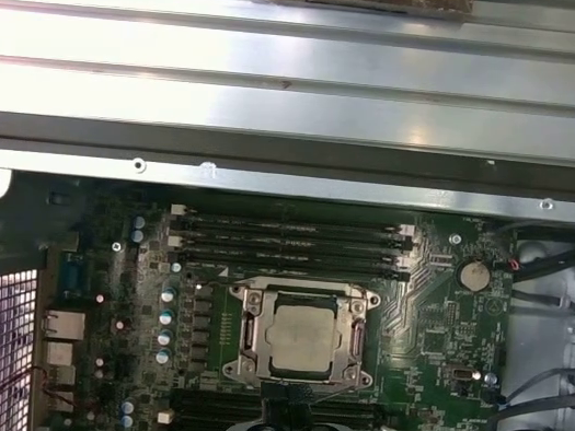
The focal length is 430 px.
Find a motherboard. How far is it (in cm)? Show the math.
Position in the image: (210, 295)
Edge pixels: (49, 322), (504, 354)
Span in the image = sqrt((504 - 49)^2 + (354 - 322)^2) = 456 px
Physical span ≈ 30.2 cm
Depth = focal length * physical span / span in the image = 430 * 30.2 / 456 = 28.5 cm
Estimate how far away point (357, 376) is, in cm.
29.7
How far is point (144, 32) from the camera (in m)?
0.314
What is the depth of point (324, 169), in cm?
14.5
